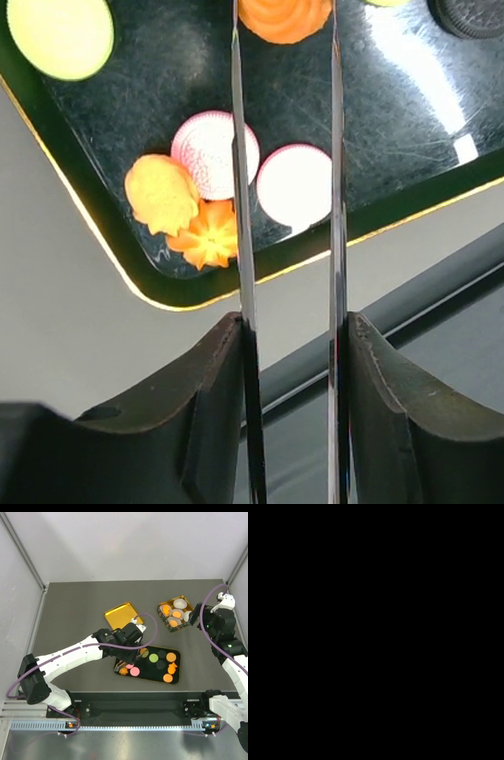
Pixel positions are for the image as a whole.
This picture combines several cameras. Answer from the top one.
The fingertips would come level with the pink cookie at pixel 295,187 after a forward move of 11.4 cm.
